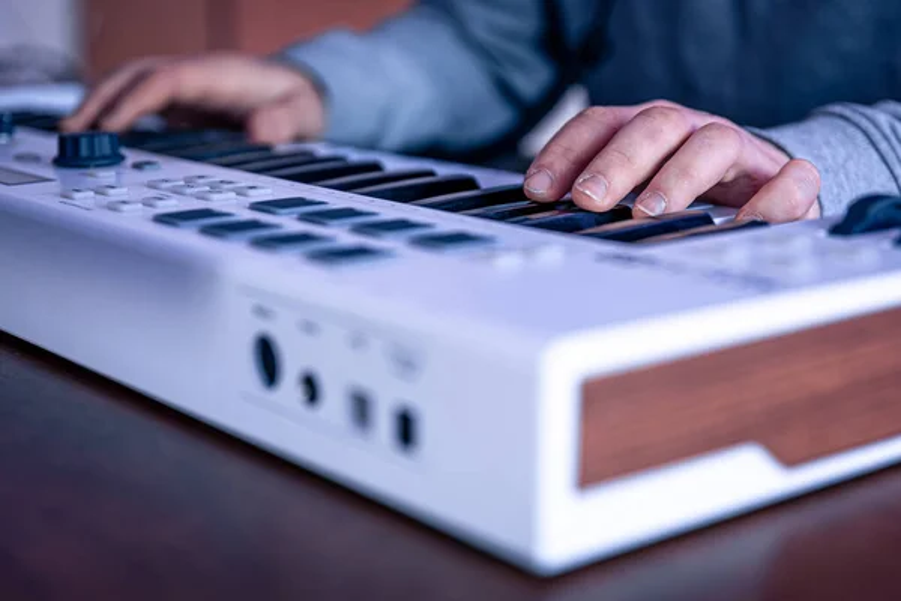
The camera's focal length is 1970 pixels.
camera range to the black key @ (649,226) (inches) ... 30.1
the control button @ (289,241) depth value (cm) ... 73.0
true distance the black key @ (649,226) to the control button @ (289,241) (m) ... 0.142
